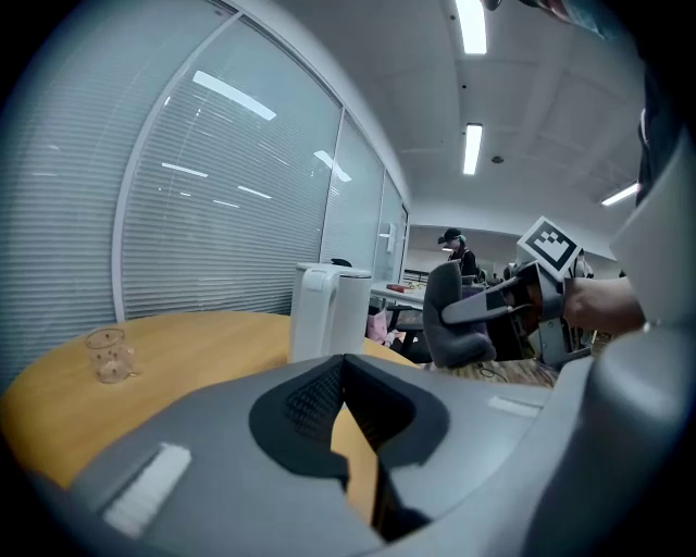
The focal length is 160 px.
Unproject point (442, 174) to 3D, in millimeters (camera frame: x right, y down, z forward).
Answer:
(2406, -2593, 3403)

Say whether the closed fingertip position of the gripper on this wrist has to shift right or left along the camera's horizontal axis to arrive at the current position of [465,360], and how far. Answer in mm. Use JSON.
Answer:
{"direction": "right", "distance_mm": 124}

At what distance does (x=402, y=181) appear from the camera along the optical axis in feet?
9.80

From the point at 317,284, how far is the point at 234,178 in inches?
30.38

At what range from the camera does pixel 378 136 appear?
177.5 cm

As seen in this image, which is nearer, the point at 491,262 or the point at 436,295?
the point at 436,295

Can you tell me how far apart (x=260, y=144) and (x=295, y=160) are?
0.24m

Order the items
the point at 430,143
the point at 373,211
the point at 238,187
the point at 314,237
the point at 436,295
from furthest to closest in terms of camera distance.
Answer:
the point at 430,143, the point at 373,211, the point at 314,237, the point at 238,187, the point at 436,295

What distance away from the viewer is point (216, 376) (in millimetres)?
259

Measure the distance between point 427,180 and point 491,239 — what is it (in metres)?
2.42

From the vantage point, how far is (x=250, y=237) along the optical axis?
28.53 inches

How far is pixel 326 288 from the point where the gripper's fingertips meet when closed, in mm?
79

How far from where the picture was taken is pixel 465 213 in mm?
3419

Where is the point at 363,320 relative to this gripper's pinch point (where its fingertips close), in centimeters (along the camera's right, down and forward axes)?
(2.1, 2.0, 16.0)

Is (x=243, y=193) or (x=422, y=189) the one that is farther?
(x=422, y=189)

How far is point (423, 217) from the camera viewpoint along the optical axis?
154.86 inches

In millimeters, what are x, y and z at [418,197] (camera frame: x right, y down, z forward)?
(1919, -2145, 3951)

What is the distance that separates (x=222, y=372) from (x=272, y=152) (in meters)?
0.98

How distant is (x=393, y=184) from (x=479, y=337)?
9.557 ft

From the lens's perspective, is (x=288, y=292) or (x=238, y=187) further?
(x=288, y=292)

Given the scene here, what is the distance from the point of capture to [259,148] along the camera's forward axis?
638 mm

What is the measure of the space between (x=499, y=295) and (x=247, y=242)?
34.80 inches

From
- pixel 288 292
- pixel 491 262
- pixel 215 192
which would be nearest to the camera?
pixel 215 192

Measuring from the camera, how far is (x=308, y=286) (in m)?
0.17

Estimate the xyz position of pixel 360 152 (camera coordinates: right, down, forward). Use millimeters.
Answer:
(143, -1285, 1453)

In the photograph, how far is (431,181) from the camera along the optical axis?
3728 millimetres

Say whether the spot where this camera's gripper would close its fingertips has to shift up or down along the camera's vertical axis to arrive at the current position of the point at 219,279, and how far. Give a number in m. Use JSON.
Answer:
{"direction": "up", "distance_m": 0.045}
